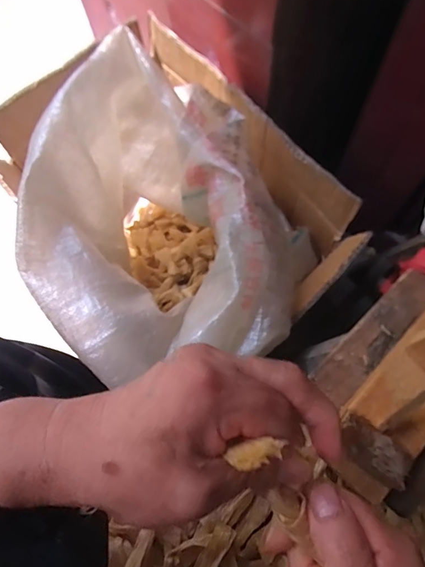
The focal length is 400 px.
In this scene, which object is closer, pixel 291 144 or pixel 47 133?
pixel 47 133

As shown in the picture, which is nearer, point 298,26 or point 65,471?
point 65,471

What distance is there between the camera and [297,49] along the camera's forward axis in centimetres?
47.9

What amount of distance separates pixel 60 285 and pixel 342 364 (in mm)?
266

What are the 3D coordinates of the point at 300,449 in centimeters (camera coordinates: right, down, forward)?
(4.1, 7.8, 18.5)

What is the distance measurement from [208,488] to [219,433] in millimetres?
23

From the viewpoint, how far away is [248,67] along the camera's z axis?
0.541 metres

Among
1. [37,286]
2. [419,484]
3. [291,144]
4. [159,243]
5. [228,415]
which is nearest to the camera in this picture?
[228,415]

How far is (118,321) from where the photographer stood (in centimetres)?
37.5

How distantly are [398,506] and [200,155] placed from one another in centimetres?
37.6

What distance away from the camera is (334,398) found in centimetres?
33.4

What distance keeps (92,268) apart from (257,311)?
0.551ft

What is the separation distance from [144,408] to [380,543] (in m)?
0.131

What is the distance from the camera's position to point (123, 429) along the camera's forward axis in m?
0.163

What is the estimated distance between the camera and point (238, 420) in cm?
16.3

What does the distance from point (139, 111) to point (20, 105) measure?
15.1 cm

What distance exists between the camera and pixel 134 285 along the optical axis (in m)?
0.424

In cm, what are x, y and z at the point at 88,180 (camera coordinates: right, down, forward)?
(-13.8, -11.5, 45.0)

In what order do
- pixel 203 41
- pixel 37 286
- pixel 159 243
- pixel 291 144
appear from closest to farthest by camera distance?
pixel 37 286, pixel 291 144, pixel 203 41, pixel 159 243

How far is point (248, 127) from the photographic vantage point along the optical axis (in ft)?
1.796

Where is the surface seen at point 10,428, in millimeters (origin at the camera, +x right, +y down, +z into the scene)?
(-88, 64, 175)

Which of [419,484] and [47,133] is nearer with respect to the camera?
[419,484]

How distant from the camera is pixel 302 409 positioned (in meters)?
0.187
